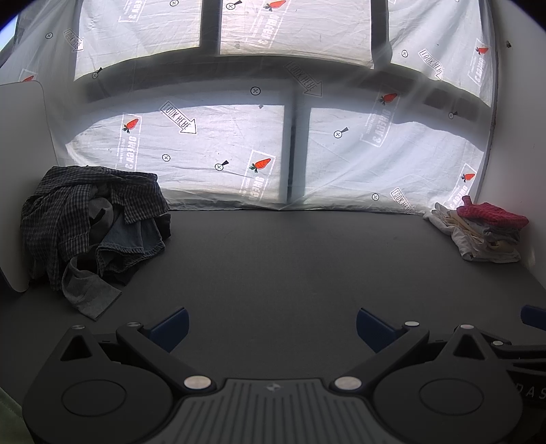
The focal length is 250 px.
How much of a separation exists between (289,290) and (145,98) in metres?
0.742

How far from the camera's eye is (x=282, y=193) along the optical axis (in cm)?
86.9

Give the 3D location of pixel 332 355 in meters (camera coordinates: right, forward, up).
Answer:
(0.100, 0.388, -0.179)

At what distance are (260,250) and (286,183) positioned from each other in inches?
12.02

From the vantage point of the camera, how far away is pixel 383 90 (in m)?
0.664

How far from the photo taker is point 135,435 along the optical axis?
0.038 m

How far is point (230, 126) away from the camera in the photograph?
0.737m

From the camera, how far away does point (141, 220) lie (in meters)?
0.602

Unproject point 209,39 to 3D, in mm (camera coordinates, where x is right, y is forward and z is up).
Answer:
(-195, 574, 642)

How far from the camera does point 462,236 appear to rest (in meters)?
0.670

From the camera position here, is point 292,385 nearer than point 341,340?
Yes

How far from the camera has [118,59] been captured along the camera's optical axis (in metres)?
0.560

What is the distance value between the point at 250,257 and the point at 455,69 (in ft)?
3.304

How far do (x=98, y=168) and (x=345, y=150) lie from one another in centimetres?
77.1

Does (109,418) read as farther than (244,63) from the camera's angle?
No

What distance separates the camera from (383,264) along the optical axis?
0.617 meters

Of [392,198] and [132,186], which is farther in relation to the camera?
[392,198]
